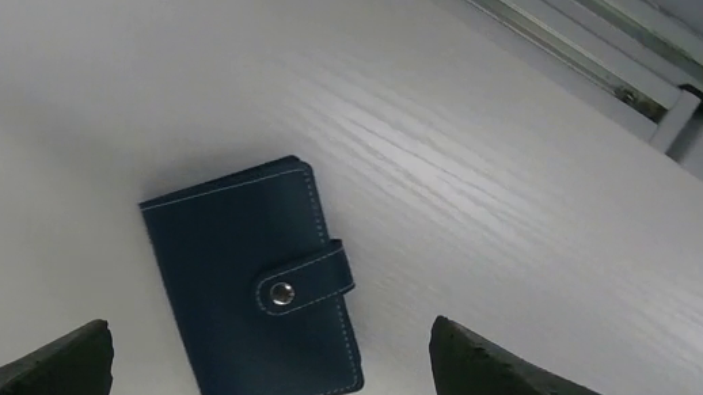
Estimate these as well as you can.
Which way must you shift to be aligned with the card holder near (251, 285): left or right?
left

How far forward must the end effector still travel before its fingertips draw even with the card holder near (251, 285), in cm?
5.9

